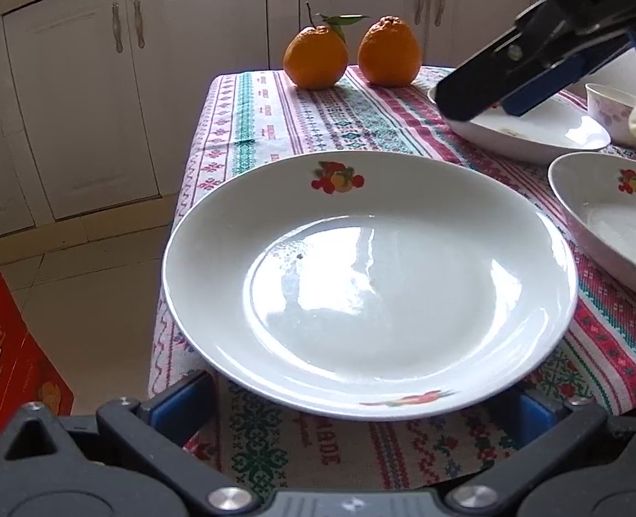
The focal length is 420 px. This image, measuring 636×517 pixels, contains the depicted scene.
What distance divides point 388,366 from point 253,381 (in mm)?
58

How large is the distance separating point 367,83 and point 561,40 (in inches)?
17.55

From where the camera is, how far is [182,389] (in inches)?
4.62

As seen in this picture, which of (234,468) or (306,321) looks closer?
(234,468)

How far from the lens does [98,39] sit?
89.5 cm

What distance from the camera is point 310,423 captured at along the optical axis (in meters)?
0.14

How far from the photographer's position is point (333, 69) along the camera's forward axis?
1.542 ft

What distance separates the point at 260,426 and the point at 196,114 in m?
1.13

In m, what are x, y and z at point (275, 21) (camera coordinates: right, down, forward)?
(-0.126, -0.640, 0.998)

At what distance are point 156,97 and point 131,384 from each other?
0.75 metres

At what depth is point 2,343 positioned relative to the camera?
1.811ft

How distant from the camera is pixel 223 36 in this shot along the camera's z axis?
0.99 metres

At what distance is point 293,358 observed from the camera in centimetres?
16.1

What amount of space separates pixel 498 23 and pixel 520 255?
127.4 cm

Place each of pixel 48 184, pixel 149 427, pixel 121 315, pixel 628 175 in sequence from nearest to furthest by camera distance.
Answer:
pixel 149 427 < pixel 628 175 < pixel 121 315 < pixel 48 184

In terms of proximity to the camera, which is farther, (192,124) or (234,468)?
(192,124)

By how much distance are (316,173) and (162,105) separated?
1.00 m

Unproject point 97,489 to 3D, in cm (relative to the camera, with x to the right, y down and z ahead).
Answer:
(-3.8, 3.8, 5.6)

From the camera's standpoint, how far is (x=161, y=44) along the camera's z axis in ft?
3.15

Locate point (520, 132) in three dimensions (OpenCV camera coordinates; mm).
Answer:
(202, -131, 377)

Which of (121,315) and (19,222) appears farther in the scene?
(19,222)

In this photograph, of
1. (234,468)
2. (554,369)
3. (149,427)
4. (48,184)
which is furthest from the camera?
(48,184)

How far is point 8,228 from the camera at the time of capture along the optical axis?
1.12 m
